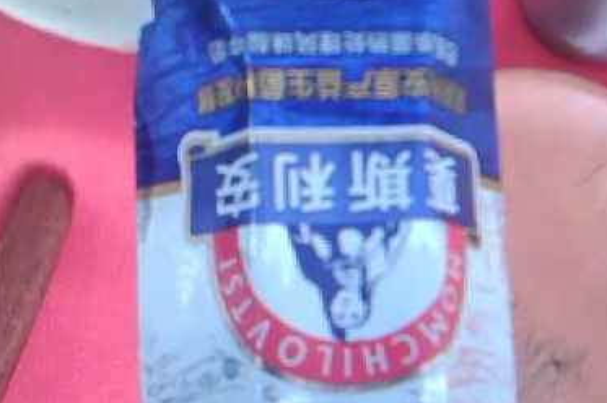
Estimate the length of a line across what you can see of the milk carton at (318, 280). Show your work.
Real span ≈ 4.7 cm
Edges: (141, 286), (505, 274)
Span in pixels = √((505 - 141)² + (286 - 274)²) = 364 px
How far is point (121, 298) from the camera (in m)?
0.22
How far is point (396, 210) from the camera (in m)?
0.09
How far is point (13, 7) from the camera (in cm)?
17.0
